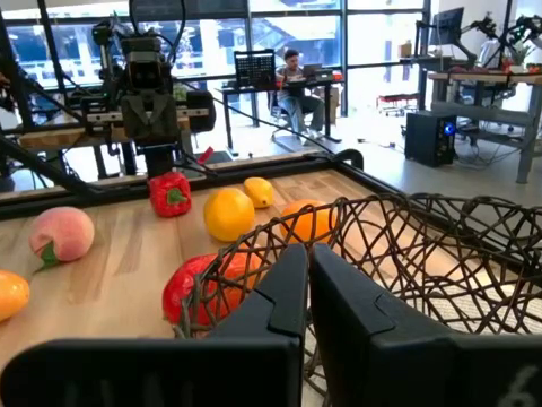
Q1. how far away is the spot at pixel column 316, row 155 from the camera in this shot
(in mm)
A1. about 849 mm

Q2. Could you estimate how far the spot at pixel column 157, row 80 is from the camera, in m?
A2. about 0.541 m

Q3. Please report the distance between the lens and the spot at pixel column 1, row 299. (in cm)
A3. about 37.7 cm

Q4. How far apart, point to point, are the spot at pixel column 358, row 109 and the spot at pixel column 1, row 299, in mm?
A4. about 4515 mm

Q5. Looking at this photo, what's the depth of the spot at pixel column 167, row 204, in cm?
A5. about 61.8 cm

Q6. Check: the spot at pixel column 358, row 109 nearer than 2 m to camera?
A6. no

